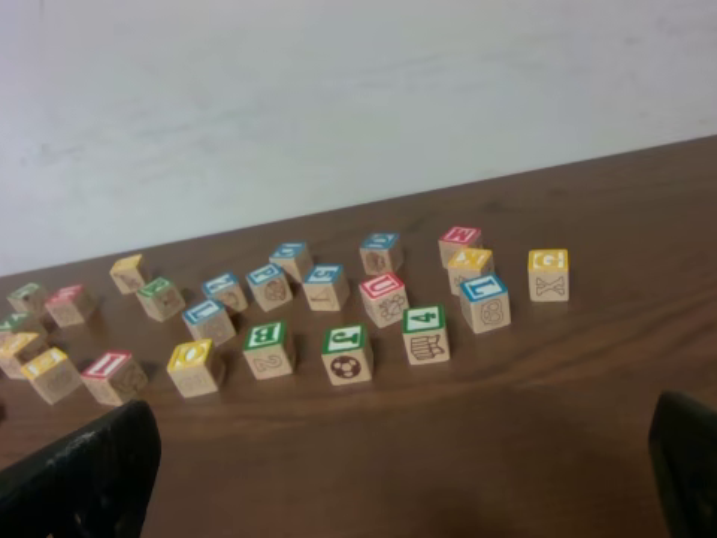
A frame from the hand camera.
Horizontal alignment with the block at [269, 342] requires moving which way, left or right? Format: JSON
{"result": "left"}

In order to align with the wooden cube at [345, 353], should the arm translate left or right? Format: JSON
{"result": "left"}

